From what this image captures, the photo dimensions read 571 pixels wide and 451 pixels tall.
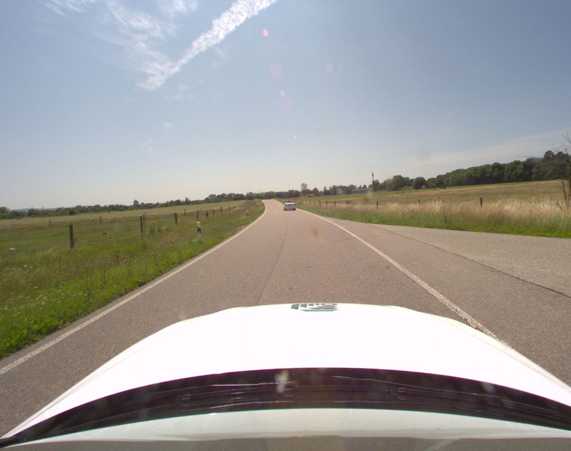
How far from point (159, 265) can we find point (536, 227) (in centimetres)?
1217

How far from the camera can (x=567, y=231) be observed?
832 cm

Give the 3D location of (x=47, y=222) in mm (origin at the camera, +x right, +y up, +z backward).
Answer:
(-41473, 720, -54051)

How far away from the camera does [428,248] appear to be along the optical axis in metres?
7.86

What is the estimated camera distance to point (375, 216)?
17.6 metres

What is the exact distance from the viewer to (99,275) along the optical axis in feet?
22.9

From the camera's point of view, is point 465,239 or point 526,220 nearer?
point 465,239

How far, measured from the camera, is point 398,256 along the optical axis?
7.08 m

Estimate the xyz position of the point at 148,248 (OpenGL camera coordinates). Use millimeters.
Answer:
(-4773, -755, -10627)

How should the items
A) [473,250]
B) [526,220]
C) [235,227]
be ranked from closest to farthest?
[473,250], [526,220], [235,227]

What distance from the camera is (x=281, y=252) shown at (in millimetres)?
8424

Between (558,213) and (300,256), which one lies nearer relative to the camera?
(300,256)

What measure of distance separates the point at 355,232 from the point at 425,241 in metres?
3.48

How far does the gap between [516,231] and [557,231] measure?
1.09 meters

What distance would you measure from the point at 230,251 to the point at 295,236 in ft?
10.2

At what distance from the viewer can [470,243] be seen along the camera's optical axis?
839 cm

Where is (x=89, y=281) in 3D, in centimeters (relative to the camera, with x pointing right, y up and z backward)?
(-361, -100, -575)

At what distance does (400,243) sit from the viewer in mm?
9034

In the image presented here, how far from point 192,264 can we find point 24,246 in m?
23.6

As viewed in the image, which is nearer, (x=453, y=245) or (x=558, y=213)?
(x=453, y=245)

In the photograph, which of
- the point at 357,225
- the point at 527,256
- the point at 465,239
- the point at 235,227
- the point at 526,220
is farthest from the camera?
the point at 235,227

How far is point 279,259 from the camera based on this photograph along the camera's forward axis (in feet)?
24.8

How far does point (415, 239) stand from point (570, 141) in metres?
7.85
